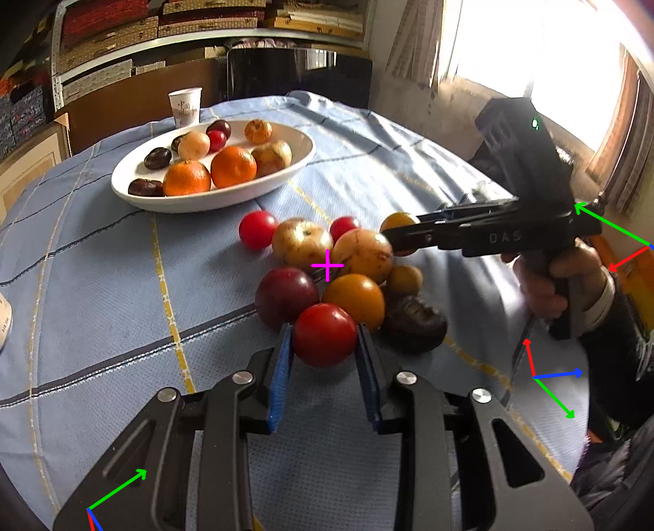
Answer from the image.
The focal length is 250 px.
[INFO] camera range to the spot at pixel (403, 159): 35.2 cm
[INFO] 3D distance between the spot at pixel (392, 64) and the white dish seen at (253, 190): 168.7 cm
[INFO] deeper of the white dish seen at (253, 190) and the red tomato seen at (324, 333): The white dish
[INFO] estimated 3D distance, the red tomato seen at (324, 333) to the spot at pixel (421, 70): 163.1 cm
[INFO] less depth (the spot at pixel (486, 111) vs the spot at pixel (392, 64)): The spot at pixel (486, 111)
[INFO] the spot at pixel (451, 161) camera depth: 40.1 cm
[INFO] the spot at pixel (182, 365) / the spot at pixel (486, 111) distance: 28.1 cm
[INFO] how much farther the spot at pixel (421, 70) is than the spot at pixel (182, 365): 92.3 cm
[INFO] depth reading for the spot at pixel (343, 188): 28.6 cm
